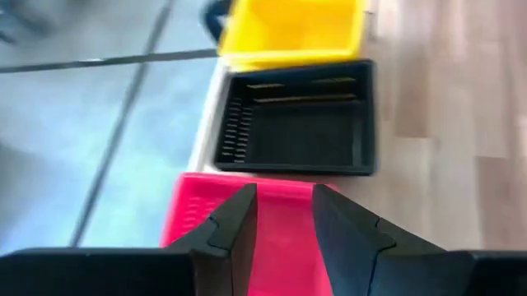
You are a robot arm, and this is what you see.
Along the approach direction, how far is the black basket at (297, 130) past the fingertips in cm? 25.2 centimeters
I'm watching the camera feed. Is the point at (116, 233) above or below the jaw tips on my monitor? Below
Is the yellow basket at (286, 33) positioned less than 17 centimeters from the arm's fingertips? No
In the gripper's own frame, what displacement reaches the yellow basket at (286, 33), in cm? Right 1.8 centimeters, up 8.4 centimeters, forward 32.5 centimeters
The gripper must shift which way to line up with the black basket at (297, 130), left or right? Right
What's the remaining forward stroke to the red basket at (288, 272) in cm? 12.5 centimeters
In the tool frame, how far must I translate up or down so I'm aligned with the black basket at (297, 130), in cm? Down 4.2 centimeters
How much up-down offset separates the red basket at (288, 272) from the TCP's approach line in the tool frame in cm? Down 16.3 centimeters
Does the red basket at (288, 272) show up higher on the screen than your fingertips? No
